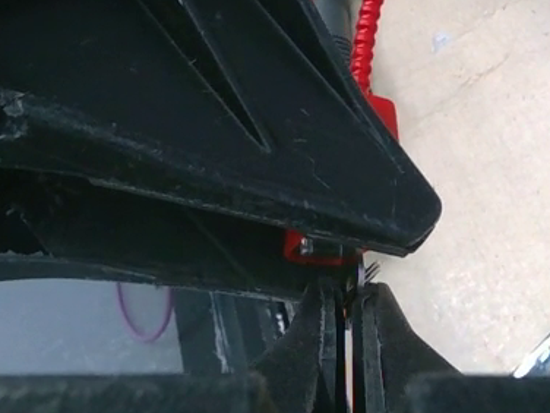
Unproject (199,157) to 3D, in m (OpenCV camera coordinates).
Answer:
(-0.012, -0.009, 0.111)

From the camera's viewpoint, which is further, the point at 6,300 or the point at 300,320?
the point at 6,300

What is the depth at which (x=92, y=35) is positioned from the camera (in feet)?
0.376

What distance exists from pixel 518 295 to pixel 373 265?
0.334 feet

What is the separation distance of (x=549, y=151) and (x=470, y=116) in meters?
0.067

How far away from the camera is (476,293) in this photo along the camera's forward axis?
1.304 feet

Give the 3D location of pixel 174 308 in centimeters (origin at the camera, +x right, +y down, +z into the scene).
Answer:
(-8.6, 8.9, 59.0)

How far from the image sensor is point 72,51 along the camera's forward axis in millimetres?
112

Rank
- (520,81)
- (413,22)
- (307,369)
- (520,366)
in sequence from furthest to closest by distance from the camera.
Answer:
1. (413,22)
2. (520,81)
3. (520,366)
4. (307,369)

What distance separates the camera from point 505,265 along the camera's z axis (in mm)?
388

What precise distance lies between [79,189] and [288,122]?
5.6cm

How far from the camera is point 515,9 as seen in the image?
0.426 meters

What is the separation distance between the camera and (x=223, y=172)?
11.2 cm

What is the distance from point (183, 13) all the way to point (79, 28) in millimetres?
18

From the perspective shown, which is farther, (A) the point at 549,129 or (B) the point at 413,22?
(B) the point at 413,22

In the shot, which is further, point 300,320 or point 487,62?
point 487,62

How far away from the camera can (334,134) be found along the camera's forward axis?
12.5cm

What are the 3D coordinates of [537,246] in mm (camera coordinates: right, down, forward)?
(161, 25, 375)

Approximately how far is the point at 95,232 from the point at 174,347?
1.467 ft

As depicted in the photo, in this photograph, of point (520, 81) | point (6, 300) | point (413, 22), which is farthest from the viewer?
point (6, 300)

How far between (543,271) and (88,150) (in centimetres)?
33.1

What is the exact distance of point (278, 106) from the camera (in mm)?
123

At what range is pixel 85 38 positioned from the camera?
11.4 centimetres
